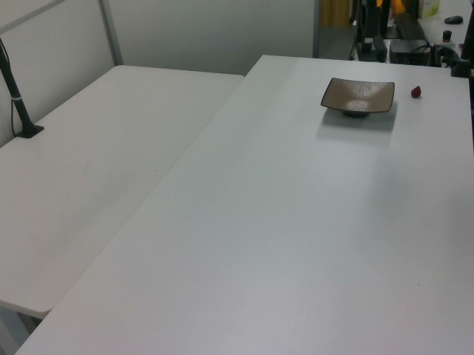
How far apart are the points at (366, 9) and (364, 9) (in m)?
0.014
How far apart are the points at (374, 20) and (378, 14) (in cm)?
1.4
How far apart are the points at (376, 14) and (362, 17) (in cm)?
4.6
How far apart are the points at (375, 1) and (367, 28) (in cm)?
6.3
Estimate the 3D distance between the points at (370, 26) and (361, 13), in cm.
3.7
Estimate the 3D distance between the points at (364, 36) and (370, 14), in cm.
5.8
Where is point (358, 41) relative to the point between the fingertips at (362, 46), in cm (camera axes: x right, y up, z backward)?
0.1, 2.5, -3.6
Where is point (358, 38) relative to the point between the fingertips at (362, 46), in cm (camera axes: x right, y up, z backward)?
0.0, 3.0, -3.3
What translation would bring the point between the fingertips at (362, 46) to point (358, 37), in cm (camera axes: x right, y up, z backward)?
-0.2, 3.3, -3.1
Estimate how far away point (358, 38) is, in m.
1.106
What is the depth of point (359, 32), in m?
1.098
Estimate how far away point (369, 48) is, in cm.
101.9
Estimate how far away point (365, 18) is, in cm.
101.2
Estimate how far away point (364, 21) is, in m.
1.007
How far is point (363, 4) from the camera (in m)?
1.031
